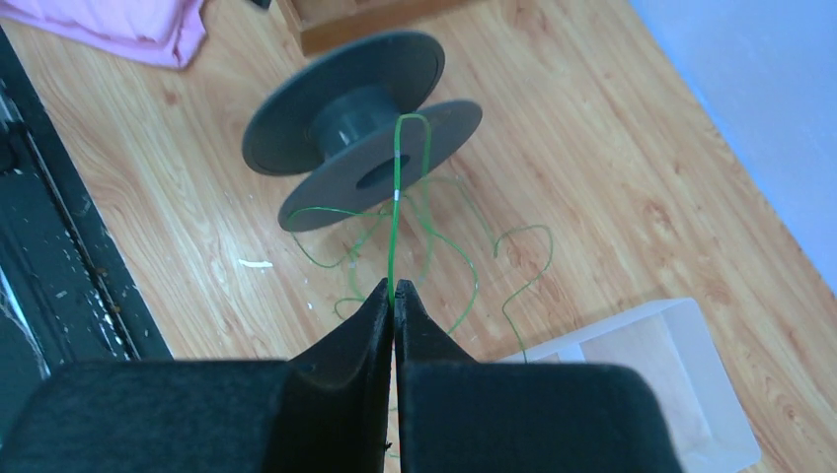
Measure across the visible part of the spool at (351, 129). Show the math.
True size ≈ 18.5 cm
Edge pixels: (281, 174), (442, 72)
Size in pixels = √((442 − 281)² + (174 − 72)²) = 191 px
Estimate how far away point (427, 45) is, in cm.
33.9
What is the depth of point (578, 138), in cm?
52.9
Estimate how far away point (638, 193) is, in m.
0.525
